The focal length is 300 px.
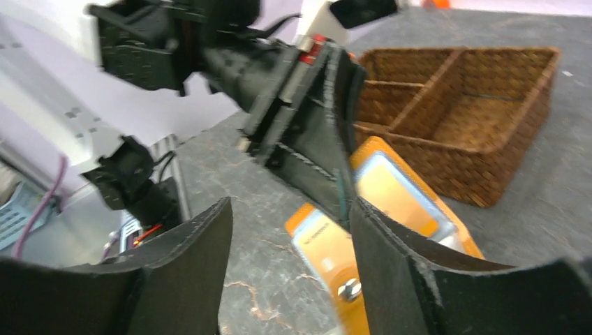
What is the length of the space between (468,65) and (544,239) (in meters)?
0.251

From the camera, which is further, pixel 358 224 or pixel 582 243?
pixel 582 243

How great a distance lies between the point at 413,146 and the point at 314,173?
0.512 feet

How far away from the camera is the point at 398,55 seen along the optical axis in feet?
1.544

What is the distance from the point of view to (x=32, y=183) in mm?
663

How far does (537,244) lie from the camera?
26.9cm

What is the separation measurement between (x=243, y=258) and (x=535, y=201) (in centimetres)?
32.8

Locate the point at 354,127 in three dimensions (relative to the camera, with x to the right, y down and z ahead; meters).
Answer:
(0.046, -0.032, 0.232)

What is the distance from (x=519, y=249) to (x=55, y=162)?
853mm

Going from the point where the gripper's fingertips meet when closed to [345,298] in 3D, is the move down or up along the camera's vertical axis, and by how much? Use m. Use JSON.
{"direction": "down", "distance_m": 0.069}

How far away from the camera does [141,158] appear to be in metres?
0.445

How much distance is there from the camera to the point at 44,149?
0.656 meters

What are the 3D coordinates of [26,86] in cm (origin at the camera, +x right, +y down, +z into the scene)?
(-30.6, -9.4, 34.2)

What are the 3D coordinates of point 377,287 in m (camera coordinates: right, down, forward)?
(0.028, 0.041, 0.103)

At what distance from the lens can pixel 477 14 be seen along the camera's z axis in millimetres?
615

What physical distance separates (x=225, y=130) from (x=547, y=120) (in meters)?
0.553

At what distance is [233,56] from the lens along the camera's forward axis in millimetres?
239

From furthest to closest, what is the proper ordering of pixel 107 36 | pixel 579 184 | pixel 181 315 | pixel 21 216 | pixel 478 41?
pixel 21 216
pixel 478 41
pixel 579 184
pixel 107 36
pixel 181 315

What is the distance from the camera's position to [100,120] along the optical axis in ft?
1.350

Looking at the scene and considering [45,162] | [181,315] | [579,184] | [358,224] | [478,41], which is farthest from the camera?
[45,162]

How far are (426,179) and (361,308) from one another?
19.7 centimetres

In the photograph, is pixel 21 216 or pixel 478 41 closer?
pixel 478 41

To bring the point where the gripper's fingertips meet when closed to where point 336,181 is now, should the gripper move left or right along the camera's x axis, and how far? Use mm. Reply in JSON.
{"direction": "right", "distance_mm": 30}

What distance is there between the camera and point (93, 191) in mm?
698

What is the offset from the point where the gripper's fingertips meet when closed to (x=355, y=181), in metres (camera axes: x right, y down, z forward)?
(0.043, -0.008, 0.057)

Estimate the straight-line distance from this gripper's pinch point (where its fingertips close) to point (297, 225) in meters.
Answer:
0.084
